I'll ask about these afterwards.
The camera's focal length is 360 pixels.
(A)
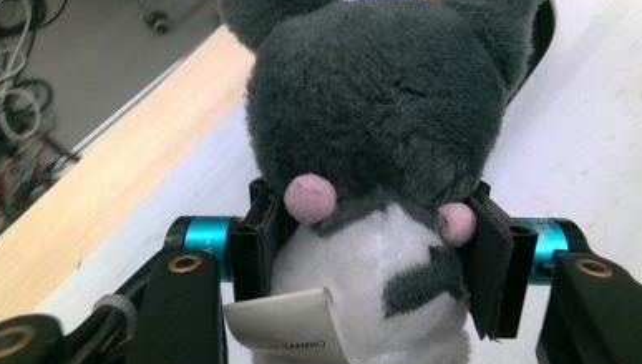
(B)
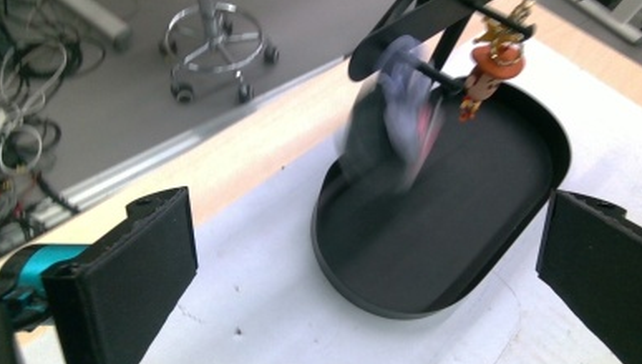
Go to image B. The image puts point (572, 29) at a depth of 523 millimetres.
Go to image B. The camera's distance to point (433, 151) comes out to 372 millimetres.
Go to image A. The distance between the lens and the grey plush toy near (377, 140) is 71 millimetres.
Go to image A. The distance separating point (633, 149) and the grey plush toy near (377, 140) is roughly 349 millimetres.
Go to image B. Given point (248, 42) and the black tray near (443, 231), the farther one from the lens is point (248, 42).
